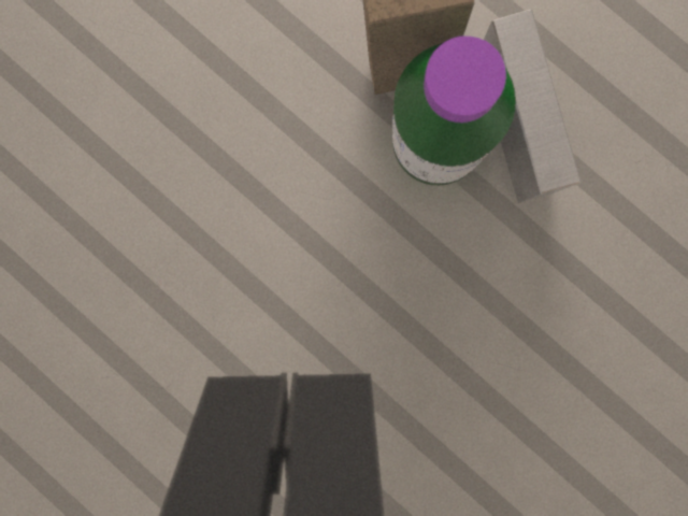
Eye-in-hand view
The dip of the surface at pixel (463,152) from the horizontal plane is 63°.
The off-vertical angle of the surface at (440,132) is 27°.
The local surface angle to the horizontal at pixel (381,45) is 90°.
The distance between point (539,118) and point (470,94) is 4 in.
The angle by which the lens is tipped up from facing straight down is 4°.
